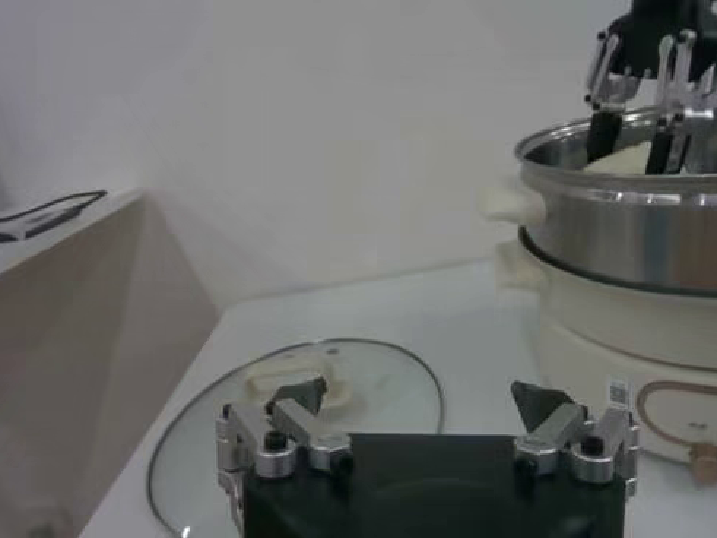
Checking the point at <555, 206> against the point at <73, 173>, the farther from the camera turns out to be the point at <73, 173>.
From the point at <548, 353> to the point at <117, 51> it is six hundred fifty-nine millimetres.
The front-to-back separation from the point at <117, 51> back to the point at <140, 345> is one hundred eighty-five millimetres.
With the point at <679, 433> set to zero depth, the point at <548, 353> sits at ninety-eight millimetres.
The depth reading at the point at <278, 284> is seven hundred eighty-two millimetres.
